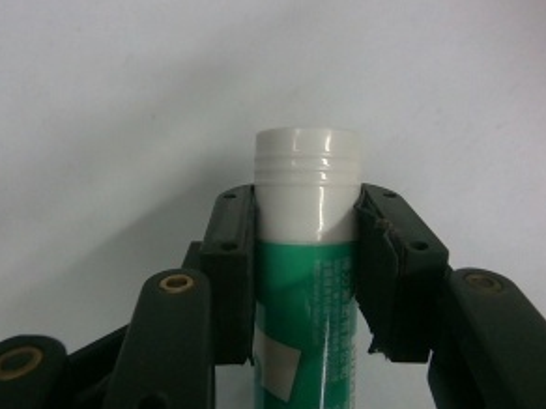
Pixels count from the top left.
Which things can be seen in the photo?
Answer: Gripper fingers, a cylindrical tube, a pale surface
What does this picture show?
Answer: A black gripper is holding a green and white cylindrical tube in front of a plain, pale surface.
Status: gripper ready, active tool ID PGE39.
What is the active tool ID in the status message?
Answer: PGE39
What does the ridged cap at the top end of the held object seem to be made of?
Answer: Plastic
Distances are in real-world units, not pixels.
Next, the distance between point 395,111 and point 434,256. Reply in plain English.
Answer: The vector from point 395,111 to point 434,256 has a length of 9.4 cm.
